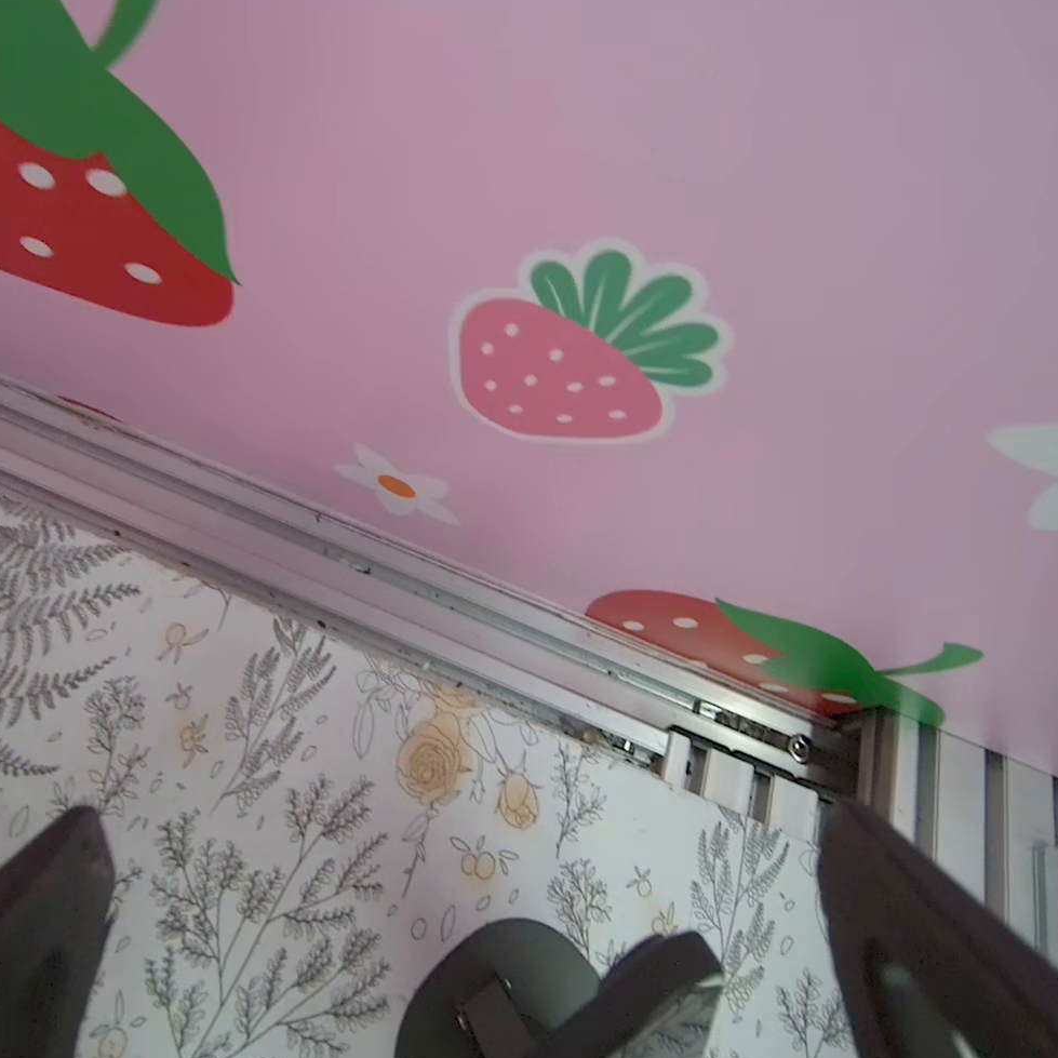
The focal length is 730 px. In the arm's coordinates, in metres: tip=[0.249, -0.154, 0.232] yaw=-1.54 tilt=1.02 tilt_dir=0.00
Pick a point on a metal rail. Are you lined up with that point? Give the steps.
Metal rail: at (227, 522)
Where the gripper would land if lowered vertically: (424, 889)
Offset right in the image ≈ -0.103 m
Offset up in the image ≈ 0.151 m
Image right, in the arm's axes = (cos(yaw), sin(yaw)) = (cos(-1.54), sin(-1.54)) = (0.031, -1.000)
Image up, in the arm's axes = (-sin(yaw), cos(yaw)) = (1.000, 0.031)
Move = offset right · image right + offset up · image up = -0.103 · (0.031, -1.000) + 0.151 · (1.000, 0.031) = (0.148, 0.108) m
New position = tip + move = (0.249, -0.154) + (0.148, 0.108) = (0.397, -0.046) m
Distance to move = √(0.148² + 0.108²) = 0.183 m
Lined up (within 0.02 m)? 0.183 ≥ 0.02, so no
